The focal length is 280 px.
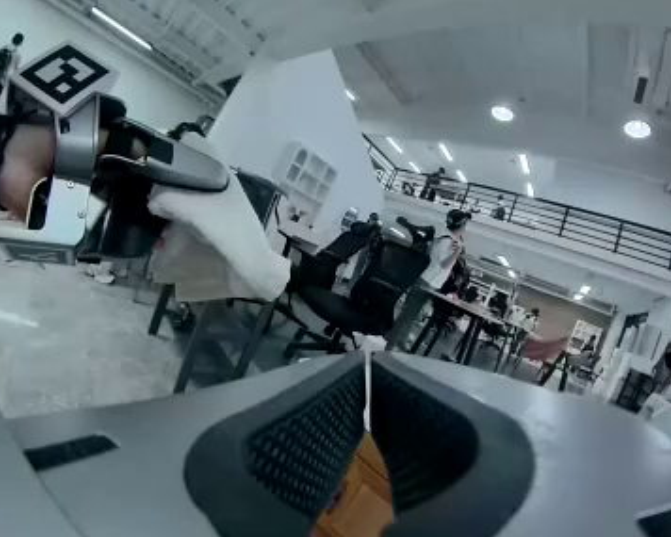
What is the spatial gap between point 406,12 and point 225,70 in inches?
149.55

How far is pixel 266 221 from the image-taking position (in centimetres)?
308.5

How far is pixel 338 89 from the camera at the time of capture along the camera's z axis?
4.50 meters

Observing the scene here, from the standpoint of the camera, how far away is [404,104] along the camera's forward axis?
8317 mm

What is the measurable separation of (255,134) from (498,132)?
6.84 metres

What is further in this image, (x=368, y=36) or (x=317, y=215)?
(x=317, y=215)

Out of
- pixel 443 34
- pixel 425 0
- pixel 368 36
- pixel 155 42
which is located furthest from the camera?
pixel 443 34

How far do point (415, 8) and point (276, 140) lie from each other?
117.42 inches

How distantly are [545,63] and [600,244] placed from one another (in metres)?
4.49

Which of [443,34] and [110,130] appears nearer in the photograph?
[110,130]

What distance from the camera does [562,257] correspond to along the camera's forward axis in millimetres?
5507

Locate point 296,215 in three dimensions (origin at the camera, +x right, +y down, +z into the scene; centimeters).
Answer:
(-67.9, -89.8, 487.3)

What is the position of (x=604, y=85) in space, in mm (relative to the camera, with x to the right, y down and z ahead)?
(5560, -3546, 3558)

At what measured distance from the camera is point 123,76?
13.567ft

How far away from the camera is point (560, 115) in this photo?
5123 mm

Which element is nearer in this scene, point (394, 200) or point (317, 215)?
point (317, 215)

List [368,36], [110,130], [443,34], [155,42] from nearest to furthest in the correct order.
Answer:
[110,130] → [368,36] → [155,42] → [443,34]

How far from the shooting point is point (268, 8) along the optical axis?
7.465ft

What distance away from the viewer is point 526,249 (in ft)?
20.18

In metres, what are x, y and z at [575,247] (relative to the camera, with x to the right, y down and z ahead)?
(5.535, -0.251, 5.295)

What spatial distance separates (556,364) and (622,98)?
5573 mm

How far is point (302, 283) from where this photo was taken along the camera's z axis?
7.601ft

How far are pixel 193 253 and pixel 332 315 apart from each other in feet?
5.73
